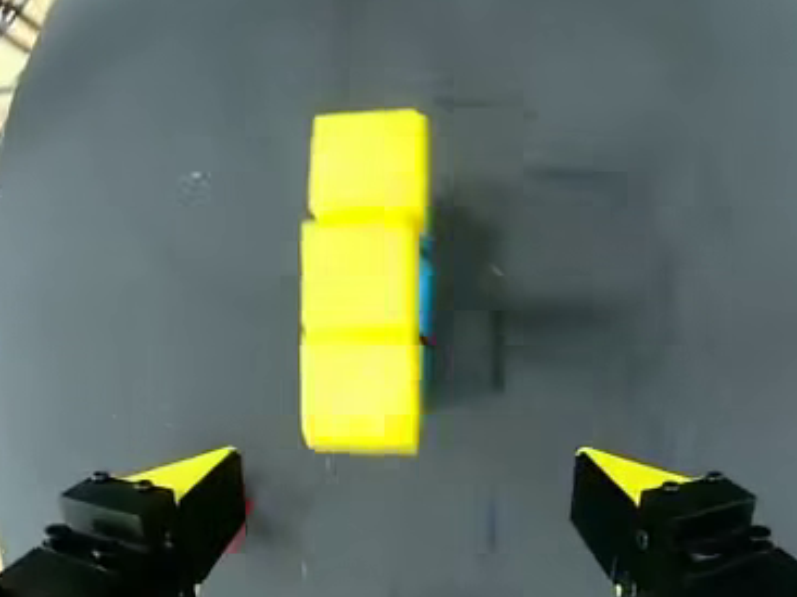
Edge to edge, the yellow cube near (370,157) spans 32 millimetres.
